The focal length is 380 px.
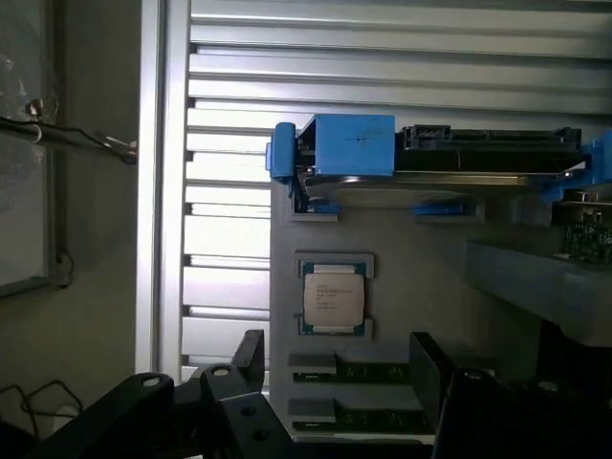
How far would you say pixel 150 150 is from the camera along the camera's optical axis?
11.12 inches

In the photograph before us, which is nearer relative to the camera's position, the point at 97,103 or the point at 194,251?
the point at 194,251

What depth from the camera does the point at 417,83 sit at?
27.7 cm

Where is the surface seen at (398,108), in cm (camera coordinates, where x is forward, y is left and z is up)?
(27.9, -6.9, 9.3)

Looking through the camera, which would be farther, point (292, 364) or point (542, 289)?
point (292, 364)

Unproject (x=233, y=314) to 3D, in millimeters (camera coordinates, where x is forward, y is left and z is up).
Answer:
(292, 55, -62)

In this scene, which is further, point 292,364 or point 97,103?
point 97,103

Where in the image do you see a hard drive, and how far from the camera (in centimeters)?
(497, 159), 12.6 centimeters

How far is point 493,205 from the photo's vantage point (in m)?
0.273

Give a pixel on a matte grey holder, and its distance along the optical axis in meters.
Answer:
(422, 277), 0.278 meters

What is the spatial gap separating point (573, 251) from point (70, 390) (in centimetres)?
137.5

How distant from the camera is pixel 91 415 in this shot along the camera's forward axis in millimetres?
80

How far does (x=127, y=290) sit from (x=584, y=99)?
1.163 meters

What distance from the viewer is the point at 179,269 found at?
28.9cm

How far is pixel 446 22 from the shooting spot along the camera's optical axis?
273mm

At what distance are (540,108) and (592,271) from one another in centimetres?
18.0

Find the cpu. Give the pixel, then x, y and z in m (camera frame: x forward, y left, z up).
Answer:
(333, 295), at (0.267, -0.020, -0.044)

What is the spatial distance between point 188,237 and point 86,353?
3.627 ft

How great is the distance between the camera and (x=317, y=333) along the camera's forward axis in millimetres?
272

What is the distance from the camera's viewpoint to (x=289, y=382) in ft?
0.930
